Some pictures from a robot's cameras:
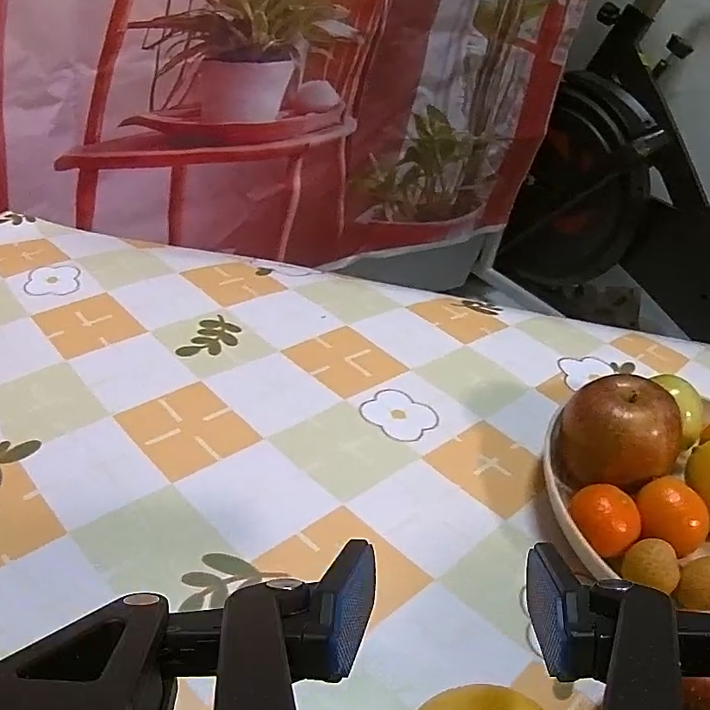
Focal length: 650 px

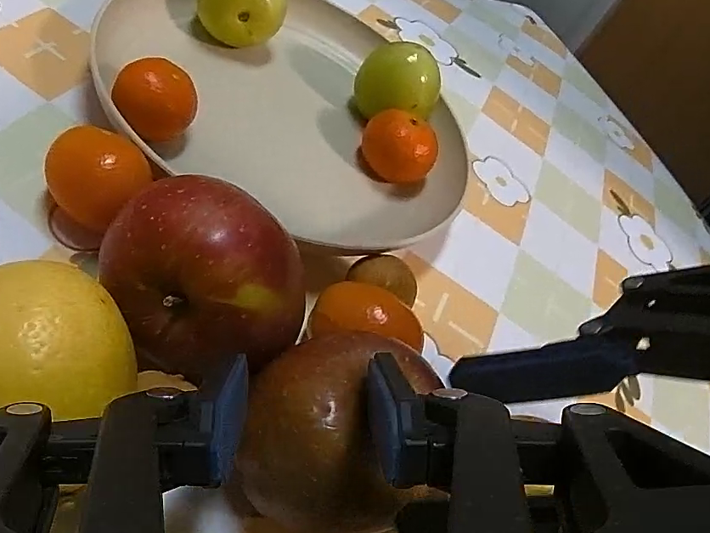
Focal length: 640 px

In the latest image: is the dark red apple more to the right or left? left
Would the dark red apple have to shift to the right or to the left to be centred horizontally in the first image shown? left
